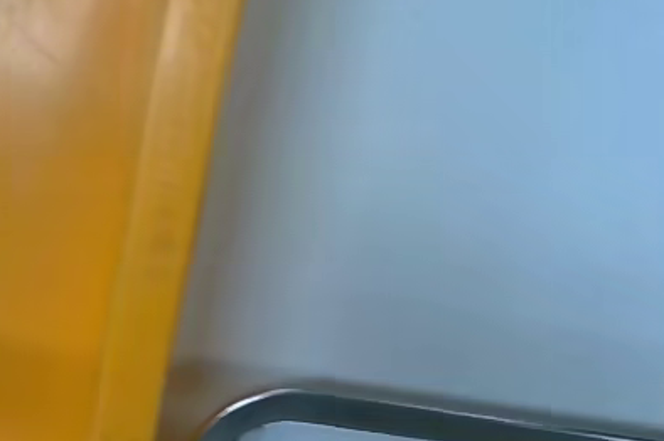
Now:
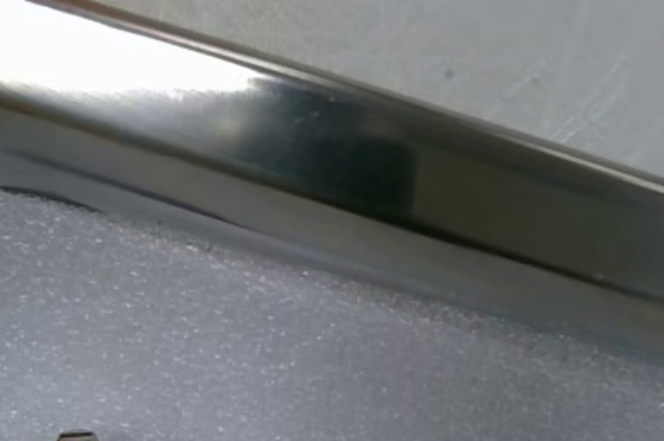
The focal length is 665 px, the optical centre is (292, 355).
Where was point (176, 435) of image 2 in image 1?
out of view
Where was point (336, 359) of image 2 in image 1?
out of view
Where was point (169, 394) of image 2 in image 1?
out of view
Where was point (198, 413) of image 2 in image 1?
out of view
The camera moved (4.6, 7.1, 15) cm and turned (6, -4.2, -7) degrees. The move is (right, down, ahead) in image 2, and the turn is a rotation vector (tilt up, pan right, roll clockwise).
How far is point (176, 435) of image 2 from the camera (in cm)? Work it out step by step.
Same point in image 1: out of view, so can't triangulate
Depth by eye ~ 10.2 cm
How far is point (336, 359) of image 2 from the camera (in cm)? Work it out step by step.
Same point in image 1: out of view, so can't triangulate
Depth by eye ~ 10.0 cm
